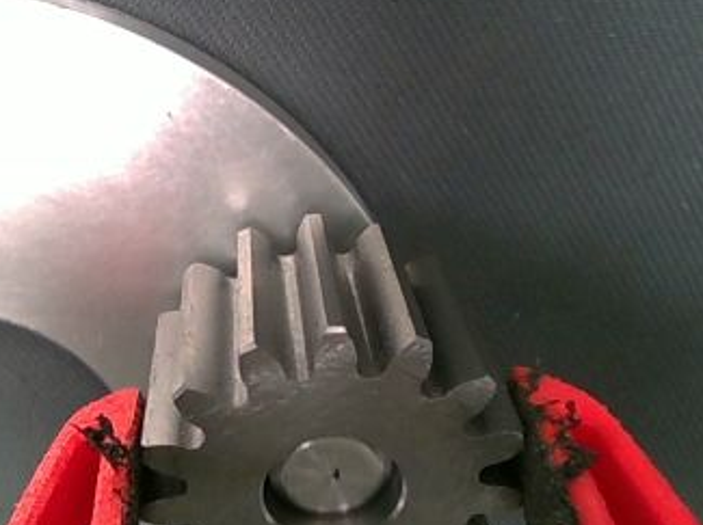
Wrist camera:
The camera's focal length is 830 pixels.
**From where the camera stands, is the spot at (202, 389) or the spot at (42, 271) closer?
A) the spot at (42, 271)
B) the spot at (202, 389)**
B

**What's farther from the viewpoint: the spot at (202, 281) or the spot at (650, 234)?
A) the spot at (202, 281)
B) the spot at (650, 234)**
B

**For this photo, is the spot at (163, 497) or the spot at (544, 109) closer to the camera?
A) the spot at (163, 497)
B) the spot at (544, 109)**
A

**depth of the spot at (219, 448)
A) 0.04 m
B) 0.08 m**
B

**How far is the spot at (202, 281) to the spot at (544, 109)?
A) 0.05 m
B) 0.03 m**
A

**how far is it the spot at (650, 234) to the spot at (42, 271)
A) 0.09 m
B) 0.04 m**
A

